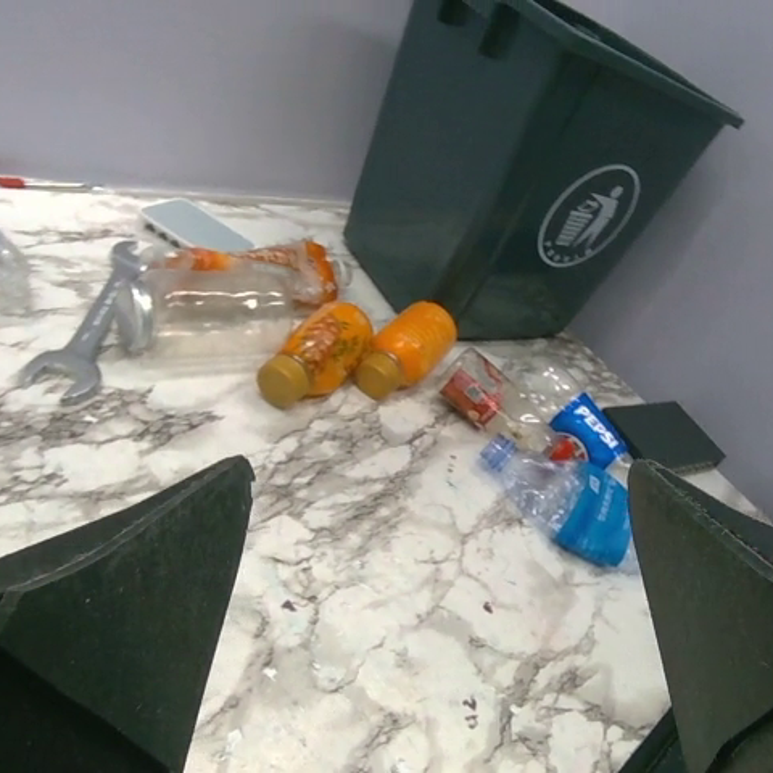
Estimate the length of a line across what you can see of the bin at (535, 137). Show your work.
Real size ≈ 32.8 cm
Edges: (385, 92), (625, 249)
Apparent size = √((625 − 385)² + (249 − 92)²) = 287 px
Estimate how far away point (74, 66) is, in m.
0.59
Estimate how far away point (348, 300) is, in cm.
71.2
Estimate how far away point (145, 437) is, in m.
0.46
